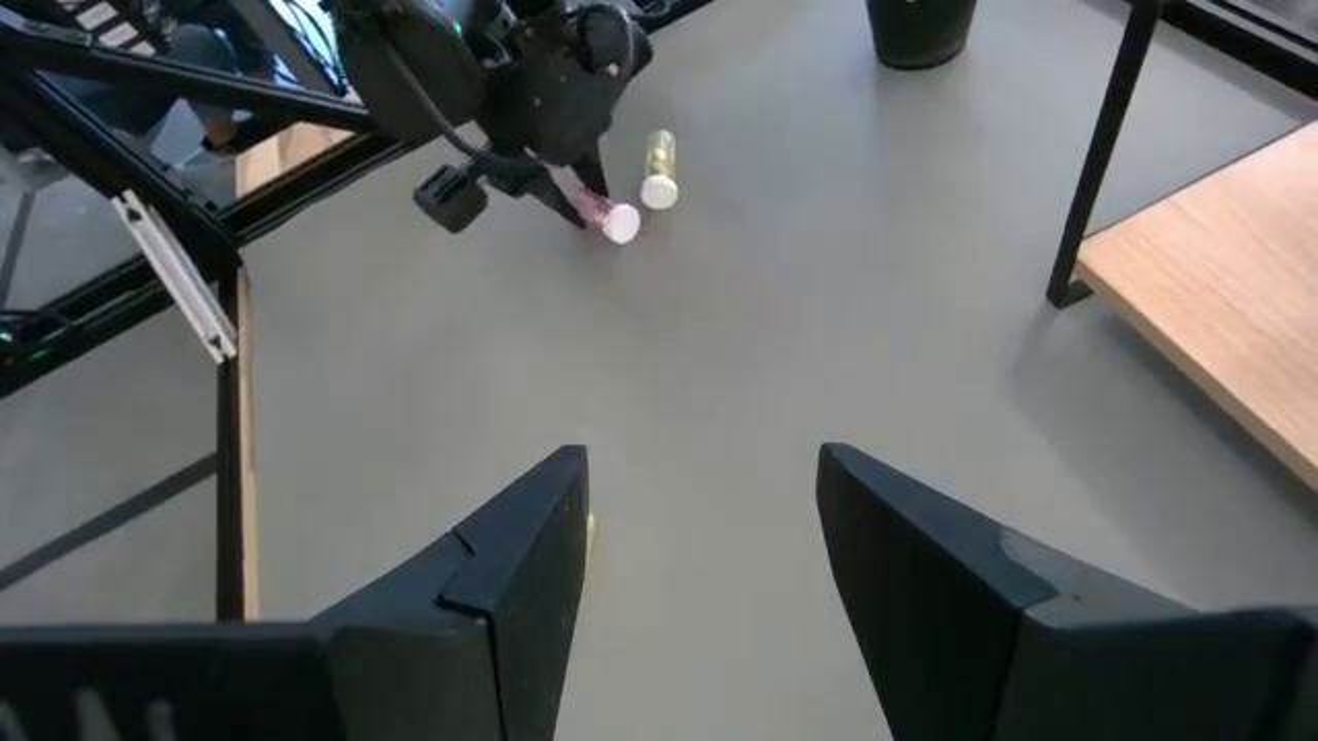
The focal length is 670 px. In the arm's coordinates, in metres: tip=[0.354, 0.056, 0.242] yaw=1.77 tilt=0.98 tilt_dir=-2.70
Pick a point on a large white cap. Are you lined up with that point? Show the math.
Large white cap: at (662, 186)
Going straight down, the gripper lands at: (860, 690)
Error right in the image ≈ -0.086 m
Error up in the image ≈ 0.339 m
Image right, in the arm's axes = (cos(yaw), sin(yaw)) = (cos(1.77), sin(1.77)) = (-0.198, 0.980)
Image up, in the arm's axes = (-sin(yaw), cos(yaw)) = (-0.980, -0.198)
Move = error right * image right + error up * image up = -0.086 * (-0.198, 0.980) + 0.339 * (-0.980, -0.198) = (-0.315, -0.151) m
Target = tip + move = (0.354, 0.056) + (-0.315, -0.151) = (0.039, -0.095) m
Length of the move = sqrt((-0.315)^2 + (-0.151)^2) = 0.349 m
Lined up (within 0.02 m)? 0.349 >= 0.02, so no
